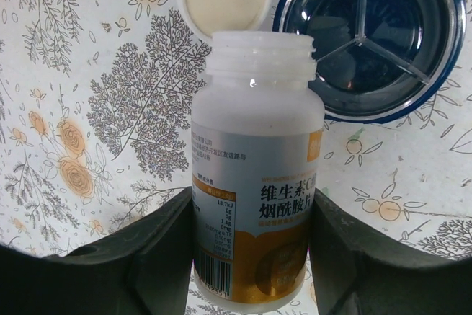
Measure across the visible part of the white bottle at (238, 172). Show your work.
Real span ~ 4.4 cm
Opposite edges: (192, 172), (315, 172)
Span in the image = 315 - 192 = 123 px
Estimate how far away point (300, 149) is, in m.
0.102
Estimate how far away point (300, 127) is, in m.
0.100
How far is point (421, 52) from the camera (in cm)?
12.3
